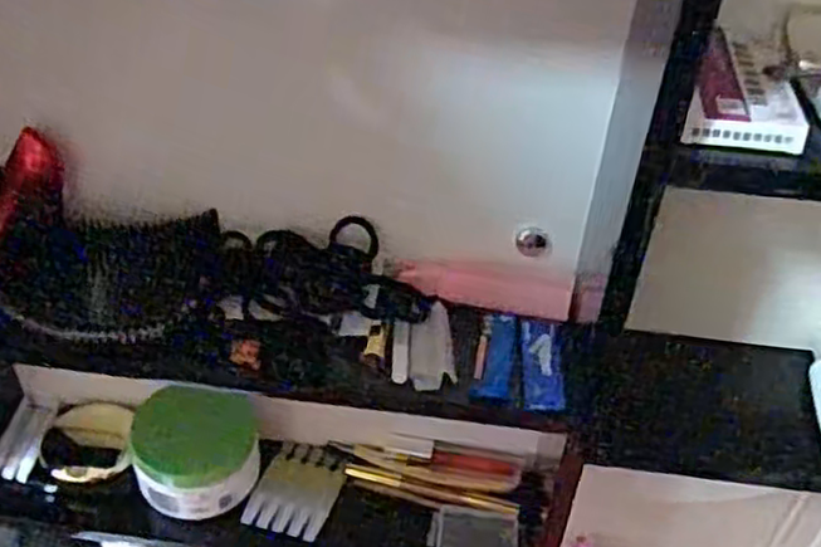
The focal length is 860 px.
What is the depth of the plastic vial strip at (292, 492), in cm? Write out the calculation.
Edge pixels: (318, 446), (275, 533)
True size ≈ 7.4 cm
Size in the image = √((318 − 275)² + (533 − 446)²) = 97 px
Distance = focal length × true size / size in the image = 860 × 7.4 / 97 = 65.6 cm
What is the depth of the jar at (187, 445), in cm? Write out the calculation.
Edge pixels: (193, 385), (193, 521)
True size ≈ 10.1 cm
Size in the image = 521 − 385 = 136 px
Distance = focal length × true size / size in the image = 860 × 10.1 / 136 = 63.9 cm
